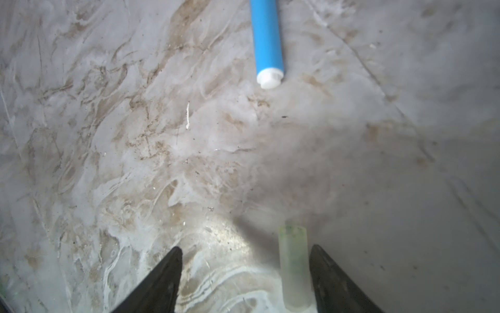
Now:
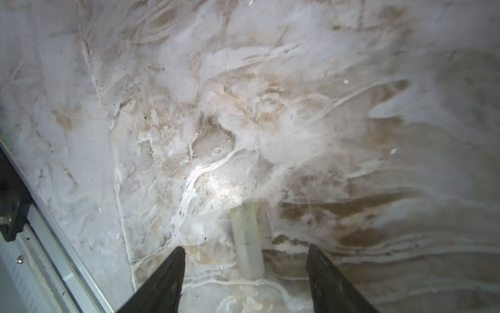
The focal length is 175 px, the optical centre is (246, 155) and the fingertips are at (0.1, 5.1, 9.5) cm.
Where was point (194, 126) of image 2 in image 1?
[98, 240]
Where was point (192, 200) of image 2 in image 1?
[109, 295]
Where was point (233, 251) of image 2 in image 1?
out of view
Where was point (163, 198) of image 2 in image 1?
[95, 300]
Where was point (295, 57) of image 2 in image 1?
[131, 180]
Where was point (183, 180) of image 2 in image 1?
[101, 281]
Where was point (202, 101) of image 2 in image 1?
[98, 221]
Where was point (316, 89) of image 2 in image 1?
[143, 196]
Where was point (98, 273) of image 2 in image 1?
out of view
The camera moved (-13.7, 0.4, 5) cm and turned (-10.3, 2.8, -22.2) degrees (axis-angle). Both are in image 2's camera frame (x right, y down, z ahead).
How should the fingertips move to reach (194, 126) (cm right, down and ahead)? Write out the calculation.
In image 1: (98, 240)
Lens distortion: small
With the camera's turn undone = (98, 240) rotated by (10.3, -2.8, 22.2) degrees = (73, 145)
Shift in x = 73 - 194 = -121 px
Pixels from centre = 73 - 246 = -173 px
Depth = (focal length * move right - pixels from centre * move ahead) / shift = (175 * (-13.7) - (-173) * 5) / (-121) = (-2397.5 - (-865)) / (-121) = -1532.5 / (-121) = 12.7 cm
Right of the camera ~ -3.8 cm
Down from the camera ~ -1.9 cm
From the fingertips = (right, down, depth) - fingertips = (-3.8, -1.9, 12.7) - (0.1, 5.1, 9.5) = (-3.9, -7.0, 3.2) cm
Between the fingers? no
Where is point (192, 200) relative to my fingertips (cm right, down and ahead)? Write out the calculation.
In image 1: (109, 295)
Lens distortion: small
With the camera's turn undone = (109, 295) rotated by (10.3, -2.8, 22.2) degrees = (73, 197)
Shift in x = 73 - 192 = -119 px
Pixels from centre = 73 - 246 = -173 px
Depth = (focal length * move right - pixels from centre * move ahead) / shift = (175 * (-13.7) - (-173) * 5) / (-119) = (-2397.5 - (-865)) / (-119) = -1532.5 / (-119) = 12.9 cm
Right of the camera ~ -4.0 cm
Down from the camera ~ 3.1 cm
From the fingertips = (right, down, depth) - fingertips = (-4.0, 3.1, 12.9) - (0.1, 5.1, 9.5) = (-4.1, -2.0, 3.4) cm
Between the fingers? no
